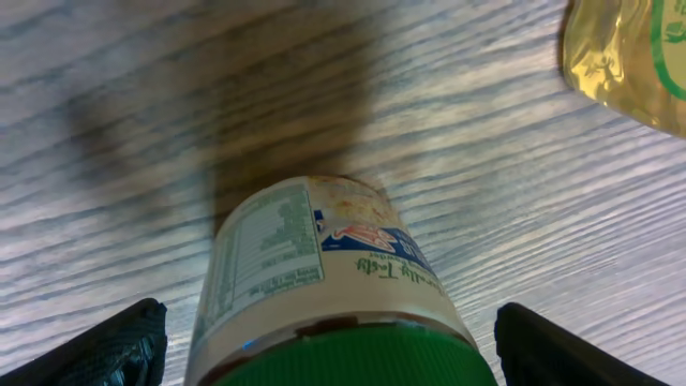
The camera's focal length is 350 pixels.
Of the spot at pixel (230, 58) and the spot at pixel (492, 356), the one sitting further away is the spot at pixel (492, 356).
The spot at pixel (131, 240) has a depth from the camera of 0.111 m.
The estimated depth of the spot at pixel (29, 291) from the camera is 0.113 m.
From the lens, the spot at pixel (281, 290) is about 0.071 m away.
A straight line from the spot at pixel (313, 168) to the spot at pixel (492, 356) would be 0.151 m long.
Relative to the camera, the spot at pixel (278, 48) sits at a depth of 0.093 m.
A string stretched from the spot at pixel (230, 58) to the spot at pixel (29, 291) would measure 0.102 m.
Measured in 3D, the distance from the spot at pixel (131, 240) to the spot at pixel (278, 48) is 0.076 m.
